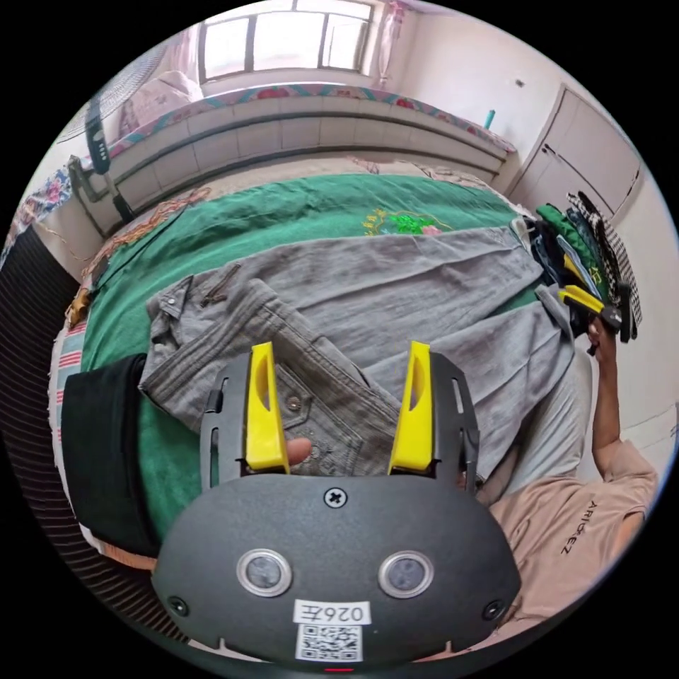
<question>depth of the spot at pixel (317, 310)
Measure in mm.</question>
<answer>Its depth is about 341 millimetres.</answer>
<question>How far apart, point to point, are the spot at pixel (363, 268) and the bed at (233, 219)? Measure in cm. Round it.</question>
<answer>39 centimetres</answer>
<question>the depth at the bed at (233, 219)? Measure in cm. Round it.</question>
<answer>Maybe 43 centimetres.</answer>
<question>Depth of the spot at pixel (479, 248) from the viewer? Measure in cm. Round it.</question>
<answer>Roughly 48 centimetres.</answer>
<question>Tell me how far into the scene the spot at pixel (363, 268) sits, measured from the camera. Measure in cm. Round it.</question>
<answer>It's roughly 39 centimetres from the lens.</answer>
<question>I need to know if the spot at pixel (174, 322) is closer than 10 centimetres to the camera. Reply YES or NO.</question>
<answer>NO</answer>
